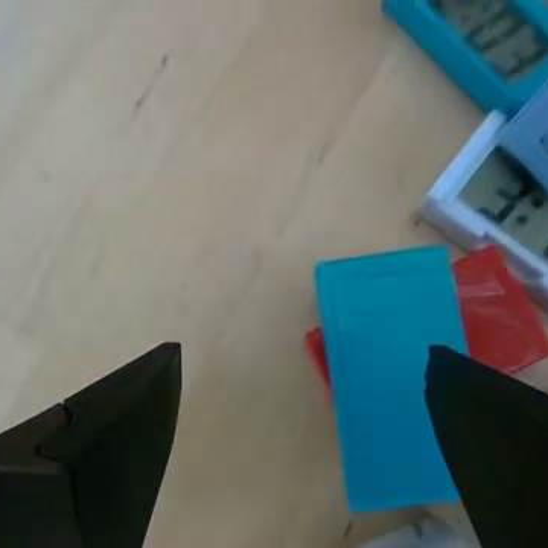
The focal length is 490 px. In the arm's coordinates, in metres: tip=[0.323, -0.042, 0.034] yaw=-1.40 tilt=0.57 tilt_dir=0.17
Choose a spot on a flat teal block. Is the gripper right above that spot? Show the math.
Flat teal block: at (388, 373)
Going straight down, the gripper lands at: (289, 372)
Error right in the image ≈ 0.022 m
Error up in the image ≈ -0.002 m
Image right, in the arm's axes = (cos(yaw), sin(yaw)) = (cos(-1.40), sin(-1.40)) = (0.170, -0.985)
Image up, in the arm's axes = (-sin(yaw), cos(yaw)) = (0.985, 0.170)
Move = error right · image right + error up · image up = 0.022 · (0.170, -0.985) + (-0.002) · (0.985, 0.170) = (0.002, -0.022) m
Goal = tip + move = (0.323, -0.042) + (0.002, -0.022) = (0.325, -0.064) m
Distance to move = √(0.002² + (-0.022)²) = 0.022 m
Lined up (within 0.02 m)? 0.022 ≥ 0.02, so no
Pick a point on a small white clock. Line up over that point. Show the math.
Small white clock: at (541, 229)
Going straight down, the gripper lands at: (289, 372)
Error right in the image ≈ 0.073 m
Error up in the image ≈ 0.040 m
Image right, in the arm's axes = (cos(yaw), sin(yaw)) = (cos(-1.40), sin(-1.40)) = (0.170, -0.985)
Image up, in the arm's axes = (-sin(yaw), cos(yaw)) = (0.985, 0.170)
Move = error right · image right + error up · image up = 0.073 · (0.170, -0.985) + 0.040 · (0.985, 0.170) = (0.052, -0.065) m
Goal = tip + move = (0.323, -0.042) + (0.052, -0.065) = (0.375, -0.107) m
Distance to move = √(0.052² + (-0.065)²) = 0.083 m
Lined up already (within 0.02 m)? 0.083 ≥ 0.02, so no
